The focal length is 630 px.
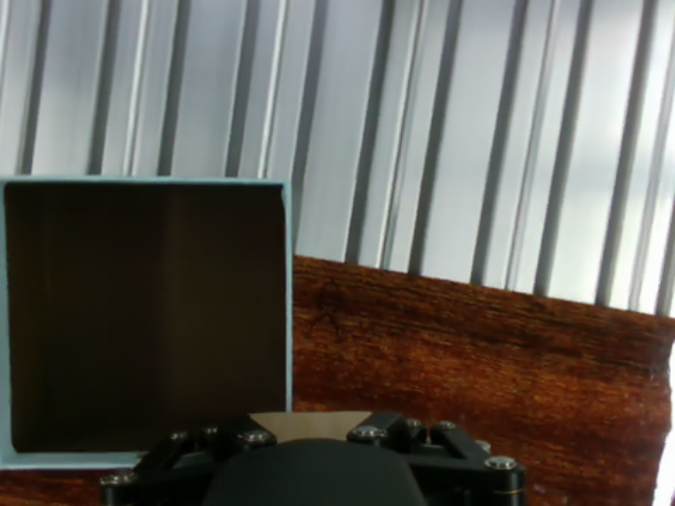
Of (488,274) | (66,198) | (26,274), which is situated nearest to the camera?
(26,274)

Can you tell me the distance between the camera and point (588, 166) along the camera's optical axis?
40.3cm

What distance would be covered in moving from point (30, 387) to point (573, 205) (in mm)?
340

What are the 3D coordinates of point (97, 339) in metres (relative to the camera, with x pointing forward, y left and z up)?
(0.379, 0.145, -0.052)

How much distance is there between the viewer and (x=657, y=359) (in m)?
0.411

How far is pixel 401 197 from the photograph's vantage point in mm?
394

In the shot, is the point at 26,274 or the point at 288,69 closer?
the point at 26,274

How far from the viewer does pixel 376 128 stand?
1.286 ft

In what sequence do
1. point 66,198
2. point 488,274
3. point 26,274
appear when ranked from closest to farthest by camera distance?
point 26,274
point 66,198
point 488,274

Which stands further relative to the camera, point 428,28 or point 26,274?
point 428,28

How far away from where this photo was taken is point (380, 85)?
1.281 feet

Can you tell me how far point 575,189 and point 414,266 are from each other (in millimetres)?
112

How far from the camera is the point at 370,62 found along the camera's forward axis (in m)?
0.389

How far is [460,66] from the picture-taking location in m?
0.393

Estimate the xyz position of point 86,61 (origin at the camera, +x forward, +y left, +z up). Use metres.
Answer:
(0.374, 0.149, 0.114)

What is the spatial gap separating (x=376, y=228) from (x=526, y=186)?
97 millimetres

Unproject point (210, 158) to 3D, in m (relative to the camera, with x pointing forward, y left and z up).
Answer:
(0.384, 0.077, 0.058)

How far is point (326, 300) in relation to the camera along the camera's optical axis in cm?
39.3

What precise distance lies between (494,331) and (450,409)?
0.057 m

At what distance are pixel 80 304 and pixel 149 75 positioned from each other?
14.3 cm

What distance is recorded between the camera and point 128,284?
1.245ft

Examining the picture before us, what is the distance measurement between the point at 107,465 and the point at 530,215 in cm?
28.3
